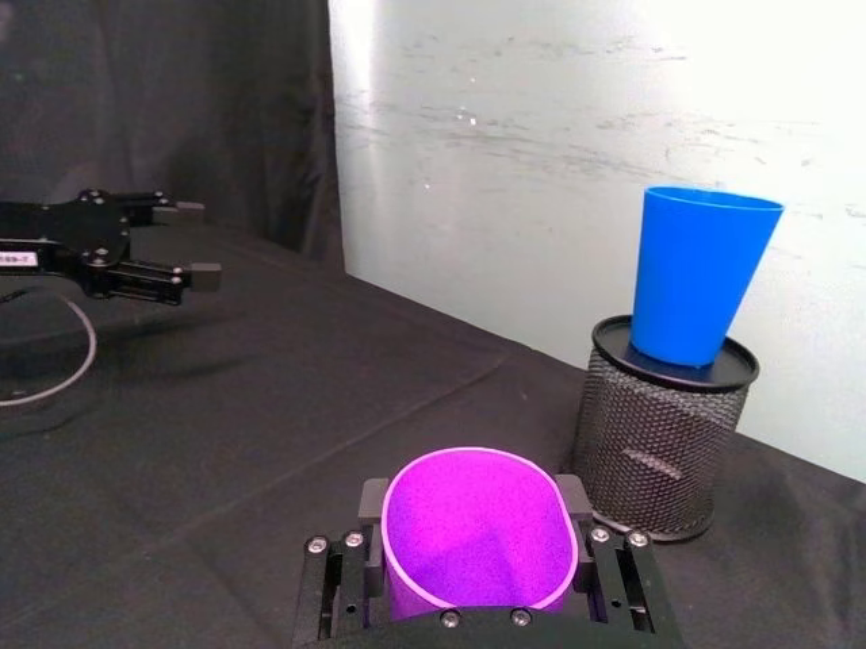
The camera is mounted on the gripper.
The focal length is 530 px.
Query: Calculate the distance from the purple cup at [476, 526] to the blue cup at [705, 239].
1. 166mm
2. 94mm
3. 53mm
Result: 1.
